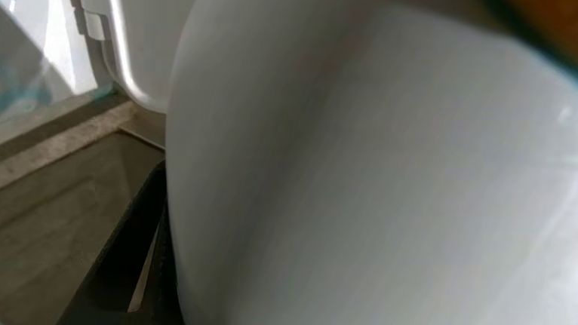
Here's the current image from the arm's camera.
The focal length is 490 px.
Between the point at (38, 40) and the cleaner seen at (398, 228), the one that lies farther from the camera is the point at (38, 40).
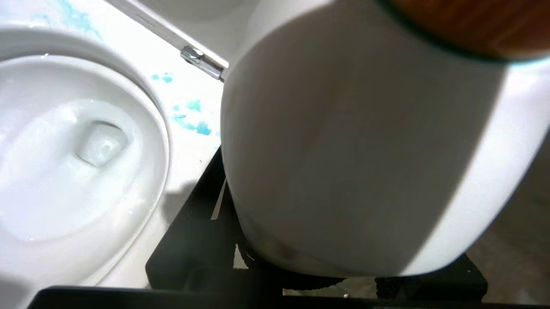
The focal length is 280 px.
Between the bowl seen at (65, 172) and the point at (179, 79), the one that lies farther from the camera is the bowl seen at (65, 172).
